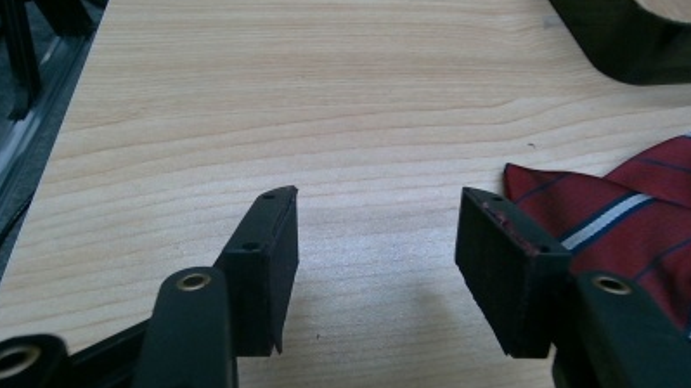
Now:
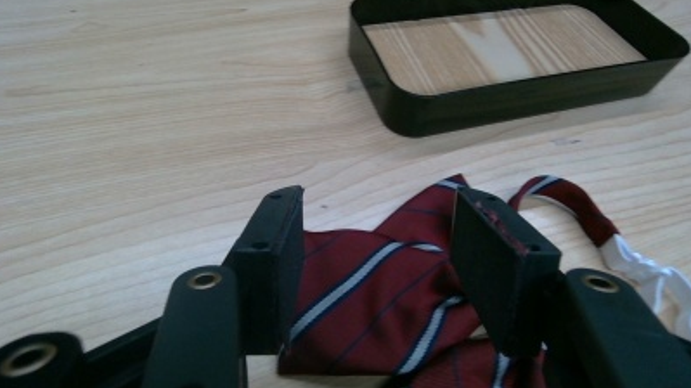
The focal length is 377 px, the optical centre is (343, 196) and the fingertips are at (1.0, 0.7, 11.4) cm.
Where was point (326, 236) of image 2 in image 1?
[548, 175]
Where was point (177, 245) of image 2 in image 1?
[364, 160]
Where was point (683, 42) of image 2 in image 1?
out of view
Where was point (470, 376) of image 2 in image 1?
out of view
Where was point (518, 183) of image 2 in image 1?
out of view
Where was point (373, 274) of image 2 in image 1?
[620, 224]
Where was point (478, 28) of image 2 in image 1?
out of view
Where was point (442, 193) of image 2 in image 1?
out of view
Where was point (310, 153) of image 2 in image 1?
[508, 86]
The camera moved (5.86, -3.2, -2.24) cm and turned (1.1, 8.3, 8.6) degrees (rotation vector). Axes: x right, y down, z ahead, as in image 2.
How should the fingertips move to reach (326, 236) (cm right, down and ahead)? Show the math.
Match in image 1: (548, 175)
Lens distortion: small
Corrected for the turn = (548, 175) rotated by (-1.1, -8.3, -8.6) degrees = (477, 159)
Disparity in x = 477 - 326 = 151 px
Pixels from centre = 477 - 343 = 134 px
Depth = (focal length * move right - pixels from centre * move ahead) / disparity = (377 * 5.86 - 134 * (-2.24)) / 151 = (2209.22 - (-300.16)) / 151 = 2509.38 / 151 = 16.6 cm
Right of the camera = (x - centre x) * depth / focal length = (326 - 343) * 16.6 / 377 = -0.7 cm
Down from the camera = (y - centre y) * depth / focal length = (236 - 196) * 16.6 / 377 = 1.8 cm
From the fingertips = (right, down, depth) - fingertips = (-0.7, 1.8, 16.6) - (1.0, 0.7, 11.4) = (-1.7, 1.1, 5.2) cm
Between the fingers? no
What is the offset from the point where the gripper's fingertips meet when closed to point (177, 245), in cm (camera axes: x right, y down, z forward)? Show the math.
Match in image 1: (364, 160)
Lens distortion: small
Corrected for the turn = (364, 160) rotated by (-1.1, -8.3, -8.6) degrees = (304, 169)
Disparity in x = 304 - 177 = 127 px
Pixels from centre = 304 - 343 = -39 px
Depth = (focal length * move right - pixels from centre * move ahead) / disparity = (377 * 5.86 - (-39) * (-2.24)) / 127 = (2209.22 - 87.36) / 127 = 2121.86 / 127 = 16.7 cm
Right of the camera = (x - centre x) * depth / focal length = (177 - 343) * 16.7 / 377 = -7.4 cm
Down from the camera = (y - centre y) * depth / focal length = (245 - 196) * 16.7 / 377 = 2.2 cm
From the fingertips = (right, down, depth) - fingertips = (-7.4, 2.2, 16.7) - (1.0, 0.7, 11.4) = (-8.4, 1.5, 5.3) cm
Between the fingers? no
